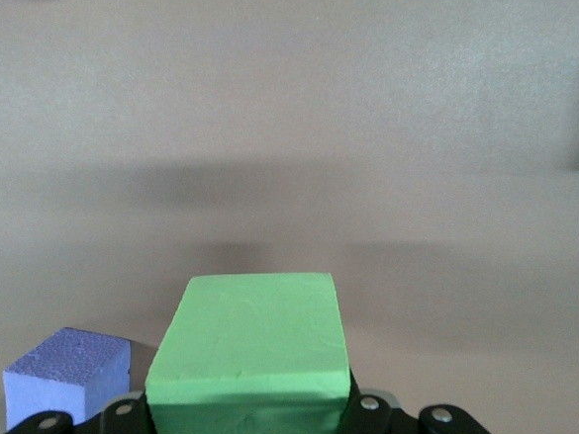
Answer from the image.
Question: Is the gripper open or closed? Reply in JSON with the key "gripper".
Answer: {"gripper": "open"}

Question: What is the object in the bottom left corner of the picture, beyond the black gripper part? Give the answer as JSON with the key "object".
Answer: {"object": "blue block"}

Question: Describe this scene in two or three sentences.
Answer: A green block sits at the bottom of the picture, between the black parts of a gripper, with a smaller blue block to its left. Behind them is a plain grayish-beige surface with soft, blurry shadows across it.

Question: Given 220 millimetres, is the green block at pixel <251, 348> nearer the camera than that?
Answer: yes

